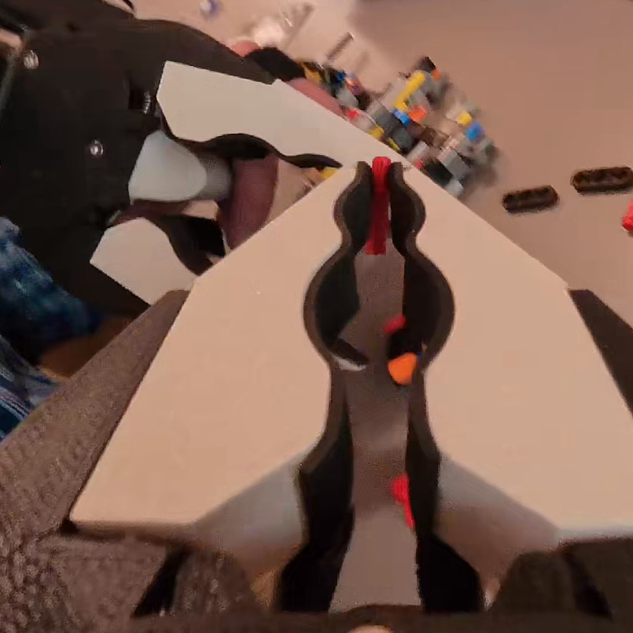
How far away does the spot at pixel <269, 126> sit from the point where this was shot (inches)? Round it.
8in from the camera.
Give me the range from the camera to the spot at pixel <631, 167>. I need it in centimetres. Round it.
Depth: 21cm.
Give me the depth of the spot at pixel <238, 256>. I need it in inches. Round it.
It's about 4in away.
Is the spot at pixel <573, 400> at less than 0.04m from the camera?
No
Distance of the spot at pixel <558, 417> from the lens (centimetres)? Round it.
7cm from the camera.
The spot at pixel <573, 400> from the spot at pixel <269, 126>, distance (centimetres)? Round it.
~16cm
